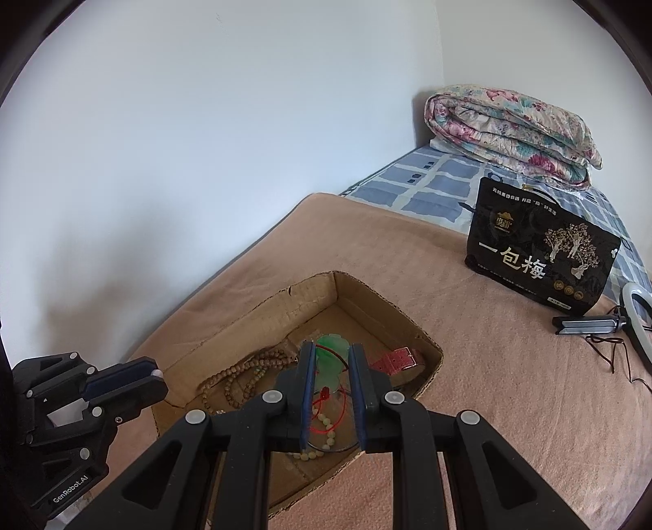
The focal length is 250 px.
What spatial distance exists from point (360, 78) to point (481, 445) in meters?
0.738

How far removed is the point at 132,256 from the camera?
0.287 meters

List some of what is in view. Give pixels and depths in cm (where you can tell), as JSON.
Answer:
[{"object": "black snack bag", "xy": [542, 253], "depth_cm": 24.9}, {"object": "folded floral quilt", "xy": [514, 135], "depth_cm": 60.5}, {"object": "small white pearl", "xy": [156, 373], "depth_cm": 11.8}, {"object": "brown bead strand", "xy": [241, 371]}, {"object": "red strap", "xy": [397, 359], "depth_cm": 20.4}, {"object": "green pendant", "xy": [332, 359], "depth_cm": 12.2}]

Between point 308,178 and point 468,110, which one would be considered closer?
point 308,178

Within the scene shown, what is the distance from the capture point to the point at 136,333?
1.072 feet

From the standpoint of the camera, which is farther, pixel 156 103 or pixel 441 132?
pixel 441 132

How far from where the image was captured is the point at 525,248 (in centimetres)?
26.5

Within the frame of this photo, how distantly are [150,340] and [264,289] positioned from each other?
210 mm

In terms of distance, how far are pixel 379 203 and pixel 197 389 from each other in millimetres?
511

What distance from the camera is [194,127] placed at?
0.282 metres

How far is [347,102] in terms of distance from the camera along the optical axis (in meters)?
0.502

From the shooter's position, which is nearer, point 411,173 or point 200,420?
point 200,420

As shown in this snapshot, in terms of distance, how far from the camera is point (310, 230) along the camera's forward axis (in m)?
0.467

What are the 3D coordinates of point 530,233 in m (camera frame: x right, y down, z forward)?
(0.275, -0.068, 0.253)

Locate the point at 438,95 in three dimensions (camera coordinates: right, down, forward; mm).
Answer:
(406, -688, 659)

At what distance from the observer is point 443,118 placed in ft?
2.385

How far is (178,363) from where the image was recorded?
22.3 centimetres

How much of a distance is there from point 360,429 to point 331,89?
617 mm
